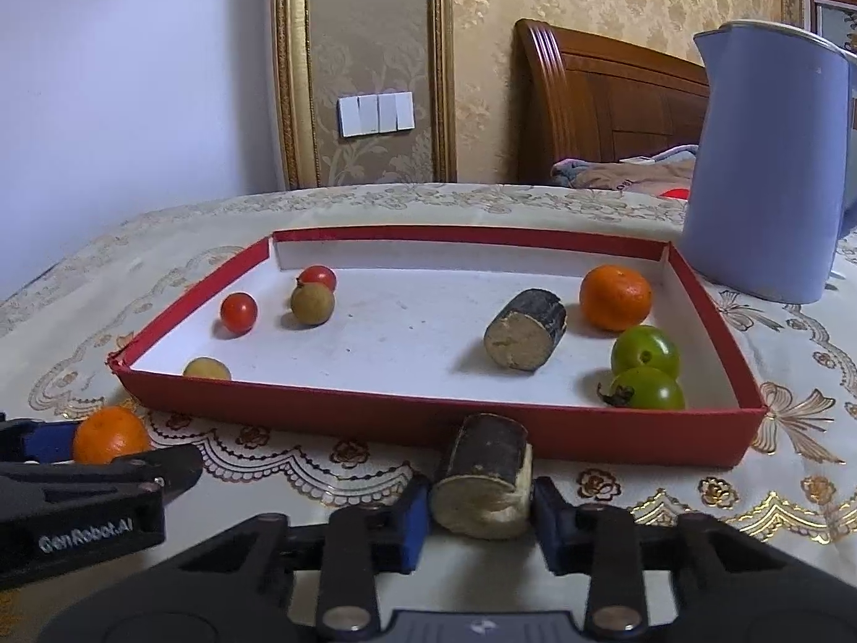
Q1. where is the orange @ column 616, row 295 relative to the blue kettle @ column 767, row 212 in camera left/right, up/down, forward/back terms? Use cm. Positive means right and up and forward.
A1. -15.0, -8.4, -4.6

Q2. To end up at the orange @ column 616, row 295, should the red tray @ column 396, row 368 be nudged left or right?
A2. right

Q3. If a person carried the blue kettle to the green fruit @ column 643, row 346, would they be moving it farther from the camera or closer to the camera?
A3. closer

